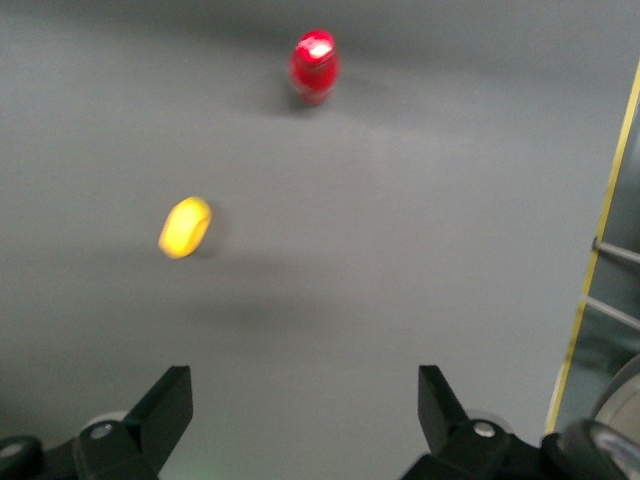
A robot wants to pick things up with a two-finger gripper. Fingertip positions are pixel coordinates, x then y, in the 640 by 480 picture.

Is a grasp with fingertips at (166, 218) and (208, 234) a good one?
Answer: Yes

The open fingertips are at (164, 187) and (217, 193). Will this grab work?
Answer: No

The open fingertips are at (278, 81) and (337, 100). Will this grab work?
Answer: No

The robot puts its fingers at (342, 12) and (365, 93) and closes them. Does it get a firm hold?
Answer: No

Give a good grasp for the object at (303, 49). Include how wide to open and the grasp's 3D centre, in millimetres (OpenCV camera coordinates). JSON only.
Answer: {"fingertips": [[282, 59], [343, 72]], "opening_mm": 63, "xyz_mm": [-12, -176, 387]}

